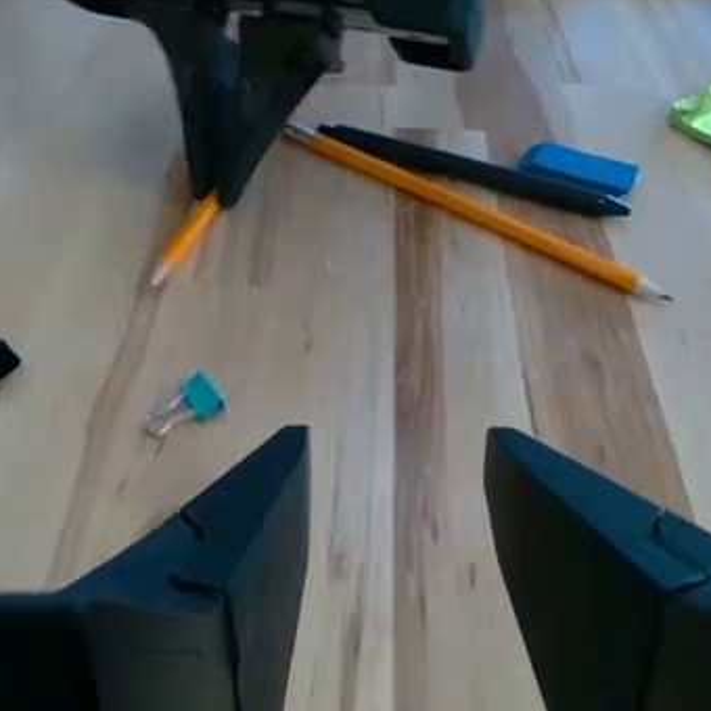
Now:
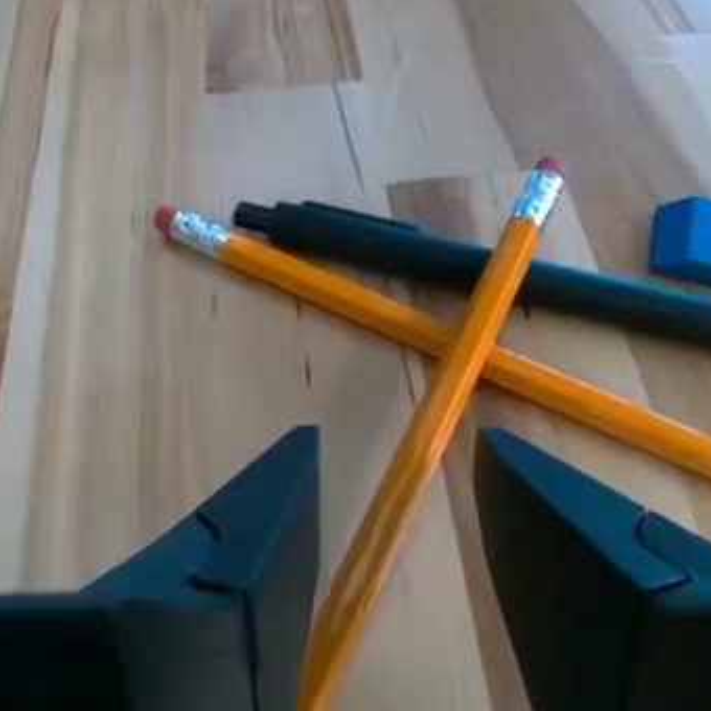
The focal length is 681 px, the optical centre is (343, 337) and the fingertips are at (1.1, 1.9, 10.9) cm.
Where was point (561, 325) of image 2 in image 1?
[467, 186]
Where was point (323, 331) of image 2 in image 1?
[352, 176]
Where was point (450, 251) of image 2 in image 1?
[419, 149]
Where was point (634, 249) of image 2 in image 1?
[513, 163]
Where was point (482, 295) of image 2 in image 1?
[432, 171]
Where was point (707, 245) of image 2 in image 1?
[544, 159]
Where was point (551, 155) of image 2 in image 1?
[484, 125]
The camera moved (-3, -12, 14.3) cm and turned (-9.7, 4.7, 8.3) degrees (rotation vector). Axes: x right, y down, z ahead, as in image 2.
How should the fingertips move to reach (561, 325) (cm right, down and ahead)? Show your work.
Same point in image 1: (467, 186)
Lens distortion: small
Corrected for the turn = (467, 186) rotated by (9.7, -4.7, -8.3) degrees = (383, 48)
Shift in y = 48 − 325 = -277 px
Pixels from centre = 48 − 337 = -289 px
Depth = (focal length × move down − pixels from centre × move ahead) / shift = (681 × (-12) − (-289) × 14.3) / (-277) = (-8172 − (-4132.7)) / (-277) = -4039.3 / (-277) = 14.6 cm
Right of the camera = (x − centre x) × depth / focal length = (561 − 343) × 14.6 / 681 = 4.7 cm
Down from the camera = (y − centre y) × depth / focal length = (325 − 337) × 14.6 / 681 = -0.3 cm
From the fingertips = (right, down, depth) − fingertips = (4.7, -0.3, 14.6) − (1.1, 1.9, 10.9) = (3.6, -2.2, 3.7) cm
Between the fingers? no
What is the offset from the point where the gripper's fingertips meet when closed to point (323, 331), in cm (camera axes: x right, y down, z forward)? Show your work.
Same point in image 1: (352, 176)
Lens distortion: small
Corrected for the turn = (352, 176) rotated by (9.7, -4.7, -8.3) degrees = (262, 52)
Shift in y = 52 − 331 = -279 px
Pixels from centre = 52 − 337 = -285 px
Depth = (focal length × move down − pixels from centre × move ahead) / shift = (681 × (-12) − (-285) × 14.3) / (-279) = (-8172 − (-4075.5)) / (-279) = -4096.5 / (-279) = 14.7 cm
Right of the camera = (x − centre x) × depth / focal length = (323 − 343) × 14.7 / 681 = -0.4 cm
Down from the camera = (y − centre y) × depth / focal length = (331 − 337) × 14.7 / 681 = -0.1 cm
From the fingertips = (right, down, depth) − fingertips = (-0.4, -0.1, 14.7) − (1.1, 1.9, 10.9) = (-1.5, -2.0, 3.8) cm
Between the fingers? no
